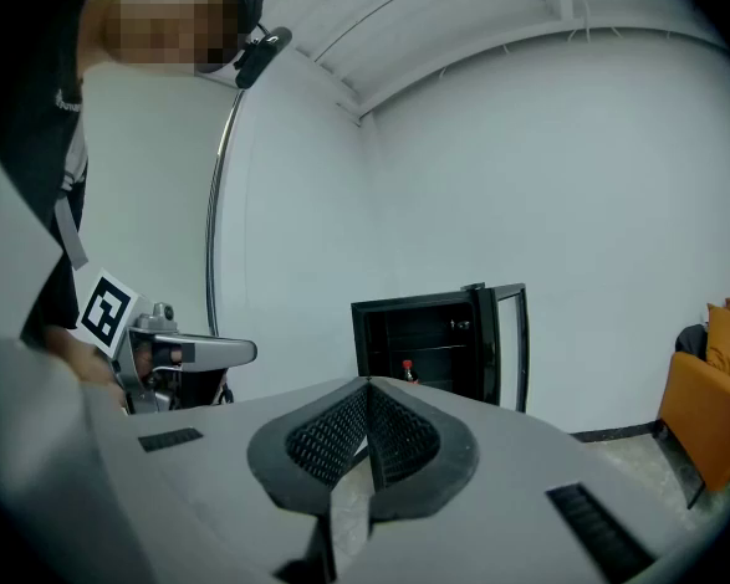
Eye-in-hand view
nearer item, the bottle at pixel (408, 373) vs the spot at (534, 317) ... The bottle at pixel (408, 373)
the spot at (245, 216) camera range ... 0.710 meters
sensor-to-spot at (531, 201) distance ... 0.784 meters
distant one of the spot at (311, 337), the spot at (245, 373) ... The spot at (311, 337)
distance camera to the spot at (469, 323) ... 0.519 meters
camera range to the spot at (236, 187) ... 0.680 meters
